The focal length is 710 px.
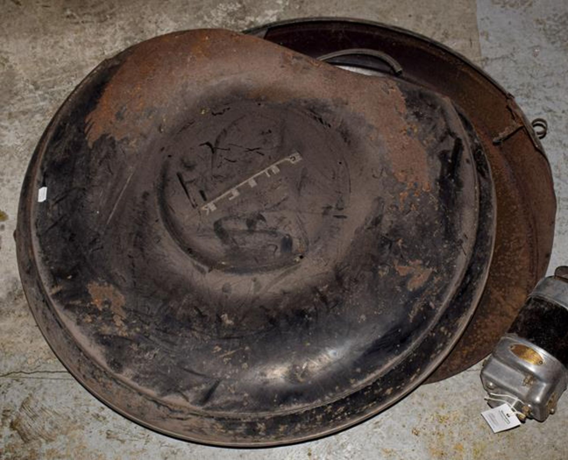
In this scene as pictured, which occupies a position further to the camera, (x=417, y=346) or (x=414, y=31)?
(x=414, y=31)

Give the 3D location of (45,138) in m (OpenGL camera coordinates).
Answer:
(-0.58, 0.22, -1.75)

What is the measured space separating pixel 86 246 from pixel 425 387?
0.99 meters

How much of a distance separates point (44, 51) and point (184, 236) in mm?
1050

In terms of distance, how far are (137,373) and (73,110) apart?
25.8 inches

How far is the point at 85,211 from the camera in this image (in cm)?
163

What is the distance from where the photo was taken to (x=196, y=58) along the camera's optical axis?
1729 mm

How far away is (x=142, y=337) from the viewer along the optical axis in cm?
156

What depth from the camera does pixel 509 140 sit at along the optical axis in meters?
1.99

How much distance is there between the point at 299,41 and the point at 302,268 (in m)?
0.80

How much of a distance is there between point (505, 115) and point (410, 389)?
0.85 metres

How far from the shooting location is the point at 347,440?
6.38 ft

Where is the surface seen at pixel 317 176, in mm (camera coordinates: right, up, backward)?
(78, 125, -1650)

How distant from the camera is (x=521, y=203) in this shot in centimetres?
200

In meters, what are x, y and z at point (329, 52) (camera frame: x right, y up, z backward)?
(0.13, 0.52, -2.10)

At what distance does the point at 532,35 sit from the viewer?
222 centimetres

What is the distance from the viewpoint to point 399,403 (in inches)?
77.3

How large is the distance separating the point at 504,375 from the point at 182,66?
3.53ft

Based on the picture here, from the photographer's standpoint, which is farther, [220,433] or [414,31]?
[414,31]

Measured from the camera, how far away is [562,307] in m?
1.72

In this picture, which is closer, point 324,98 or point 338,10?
point 324,98
